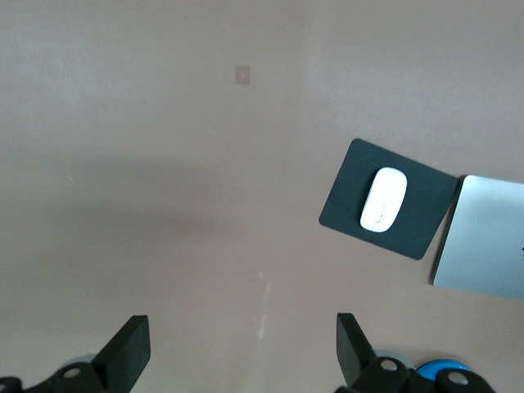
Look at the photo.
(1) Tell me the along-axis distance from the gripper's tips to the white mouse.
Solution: 37.1 cm more.
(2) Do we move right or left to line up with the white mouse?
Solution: I'd say right.
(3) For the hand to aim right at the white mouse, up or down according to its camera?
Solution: It has to go up to point at the white mouse.
